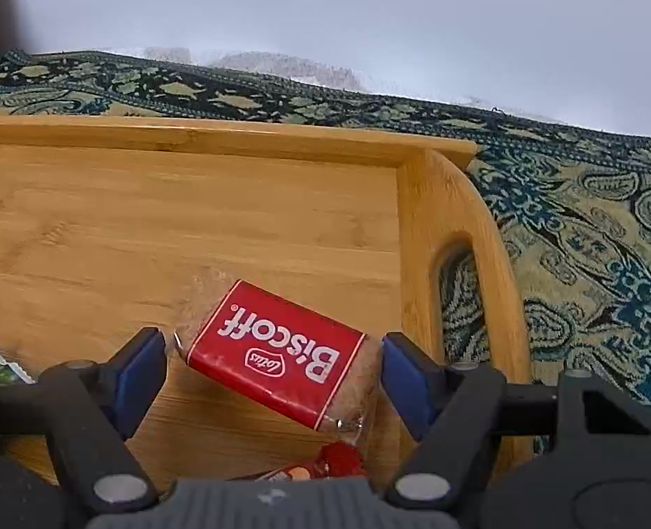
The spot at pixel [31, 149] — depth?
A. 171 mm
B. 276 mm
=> B. 276 mm
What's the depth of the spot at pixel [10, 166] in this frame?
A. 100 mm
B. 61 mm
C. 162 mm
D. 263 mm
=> D. 263 mm
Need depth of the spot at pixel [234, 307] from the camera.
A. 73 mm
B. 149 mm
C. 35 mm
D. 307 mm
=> B. 149 mm
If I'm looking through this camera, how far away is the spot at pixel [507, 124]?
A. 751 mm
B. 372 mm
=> B. 372 mm
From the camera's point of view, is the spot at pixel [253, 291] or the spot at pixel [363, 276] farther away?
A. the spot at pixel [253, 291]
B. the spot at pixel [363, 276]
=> B. the spot at pixel [363, 276]
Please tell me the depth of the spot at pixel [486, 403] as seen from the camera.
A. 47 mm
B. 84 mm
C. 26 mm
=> B. 84 mm
